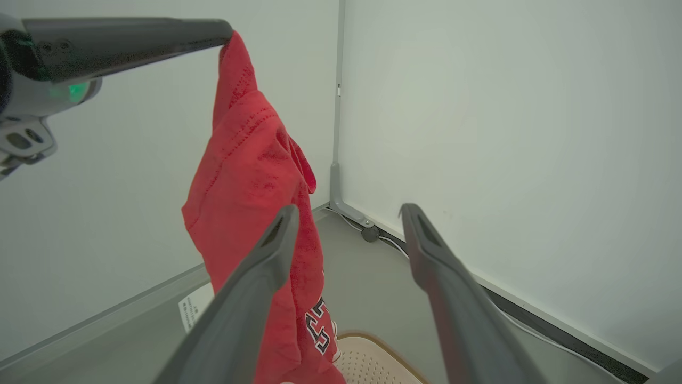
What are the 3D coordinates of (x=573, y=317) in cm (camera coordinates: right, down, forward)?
(48.6, 26.4, 53.2)

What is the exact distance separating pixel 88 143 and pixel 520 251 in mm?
843

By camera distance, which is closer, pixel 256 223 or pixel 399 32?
pixel 256 223

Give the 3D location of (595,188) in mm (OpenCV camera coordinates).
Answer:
(446, -4, 446)

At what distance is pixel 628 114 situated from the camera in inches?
15.26

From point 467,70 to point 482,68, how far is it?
31 mm

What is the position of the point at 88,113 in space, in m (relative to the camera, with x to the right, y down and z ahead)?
(-0.399, -0.122, 0.399)

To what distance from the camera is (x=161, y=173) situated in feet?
1.659

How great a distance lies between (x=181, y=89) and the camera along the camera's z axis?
1.567 feet

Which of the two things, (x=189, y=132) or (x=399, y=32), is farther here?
(x=399, y=32)

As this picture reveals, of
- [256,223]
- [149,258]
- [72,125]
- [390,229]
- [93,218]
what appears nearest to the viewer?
[256,223]

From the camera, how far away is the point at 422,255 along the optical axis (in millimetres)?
85

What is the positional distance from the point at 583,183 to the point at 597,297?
0.764ft

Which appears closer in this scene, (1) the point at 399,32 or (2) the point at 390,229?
(1) the point at 399,32

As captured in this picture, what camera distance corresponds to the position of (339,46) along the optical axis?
2.290ft

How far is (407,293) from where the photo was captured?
65.9 cm

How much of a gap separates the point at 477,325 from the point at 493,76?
0.572m

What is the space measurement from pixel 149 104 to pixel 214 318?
527 mm

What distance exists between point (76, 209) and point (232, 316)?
1.839 feet

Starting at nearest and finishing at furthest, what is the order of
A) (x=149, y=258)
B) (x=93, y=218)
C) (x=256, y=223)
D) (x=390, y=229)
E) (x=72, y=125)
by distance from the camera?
(x=256, y=223)
(x=72, y=125)
(x=93, y=218)
(x=149, y=258)
(x=390, y=229)

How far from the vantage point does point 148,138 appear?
1.538ft

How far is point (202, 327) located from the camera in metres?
0.061

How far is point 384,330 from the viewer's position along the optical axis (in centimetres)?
56.8
